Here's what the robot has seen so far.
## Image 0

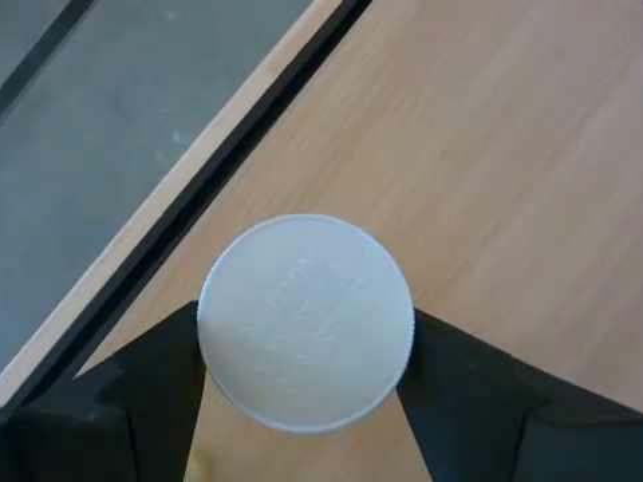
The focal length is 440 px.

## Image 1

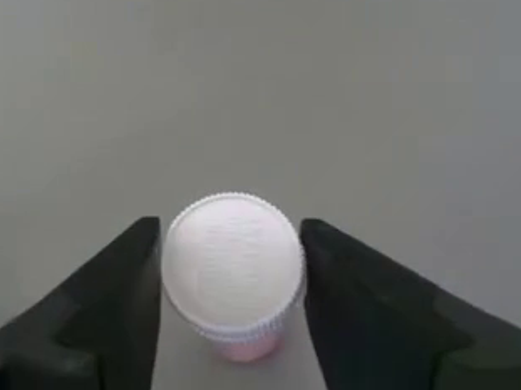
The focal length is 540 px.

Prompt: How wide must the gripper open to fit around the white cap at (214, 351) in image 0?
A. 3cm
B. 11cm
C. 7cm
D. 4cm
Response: D

